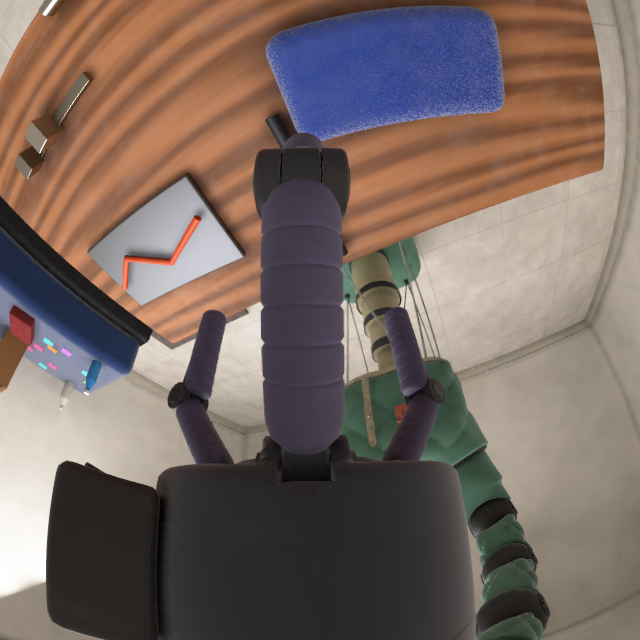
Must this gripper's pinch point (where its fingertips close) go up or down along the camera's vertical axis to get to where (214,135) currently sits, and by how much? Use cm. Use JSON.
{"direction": "up", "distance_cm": 20.7}

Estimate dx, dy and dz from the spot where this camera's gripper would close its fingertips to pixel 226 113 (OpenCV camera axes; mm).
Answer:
(-104, -225, 133)

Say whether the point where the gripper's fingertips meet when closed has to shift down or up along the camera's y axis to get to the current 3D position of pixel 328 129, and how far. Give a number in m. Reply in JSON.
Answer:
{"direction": "up", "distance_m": 0.179}

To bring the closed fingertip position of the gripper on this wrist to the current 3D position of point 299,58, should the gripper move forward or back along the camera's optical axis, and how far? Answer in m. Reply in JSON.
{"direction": "forward", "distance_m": 0.058}

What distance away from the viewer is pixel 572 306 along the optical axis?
5.967 ft

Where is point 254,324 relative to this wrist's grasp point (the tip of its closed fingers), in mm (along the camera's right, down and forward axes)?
(-417, 51, 1674)

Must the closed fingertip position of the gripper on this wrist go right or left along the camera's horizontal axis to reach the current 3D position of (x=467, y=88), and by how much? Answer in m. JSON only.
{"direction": "right", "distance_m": 0.166}

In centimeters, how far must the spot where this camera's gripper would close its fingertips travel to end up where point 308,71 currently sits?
22.9

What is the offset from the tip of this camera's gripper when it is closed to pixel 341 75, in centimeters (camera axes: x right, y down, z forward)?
(2.8, -21.7, 7.4)

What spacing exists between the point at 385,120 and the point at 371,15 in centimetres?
12.2

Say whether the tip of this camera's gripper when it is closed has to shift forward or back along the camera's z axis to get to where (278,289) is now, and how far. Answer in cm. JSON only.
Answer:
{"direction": "back", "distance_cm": 9.0}

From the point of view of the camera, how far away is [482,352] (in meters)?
2.256

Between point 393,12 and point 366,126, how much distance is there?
0.138 meters

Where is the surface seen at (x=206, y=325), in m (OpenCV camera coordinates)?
(-0.058, 0.003, 0.138)

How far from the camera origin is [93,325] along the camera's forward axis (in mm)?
1225

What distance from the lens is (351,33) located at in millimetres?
168

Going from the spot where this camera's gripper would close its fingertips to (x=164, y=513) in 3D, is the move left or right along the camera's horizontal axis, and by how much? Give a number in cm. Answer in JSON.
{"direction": "left", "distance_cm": 2.3}

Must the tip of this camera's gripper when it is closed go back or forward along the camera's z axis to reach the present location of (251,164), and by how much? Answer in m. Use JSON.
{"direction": "forward", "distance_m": 0.190}

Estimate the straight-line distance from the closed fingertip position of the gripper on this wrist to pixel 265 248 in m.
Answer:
0.089

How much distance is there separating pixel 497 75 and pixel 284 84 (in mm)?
235
